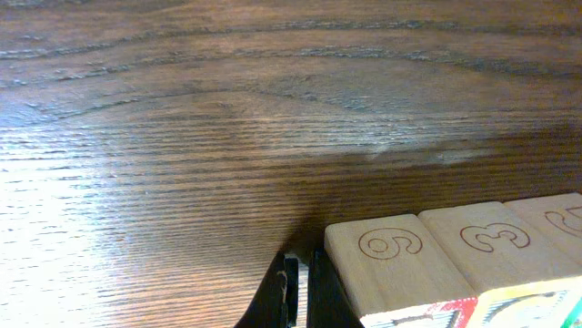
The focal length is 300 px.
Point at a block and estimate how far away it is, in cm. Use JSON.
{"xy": [409, 291], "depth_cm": 7.1}
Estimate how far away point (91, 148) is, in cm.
6.8
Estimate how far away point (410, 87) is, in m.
0.07
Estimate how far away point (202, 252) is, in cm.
8.9
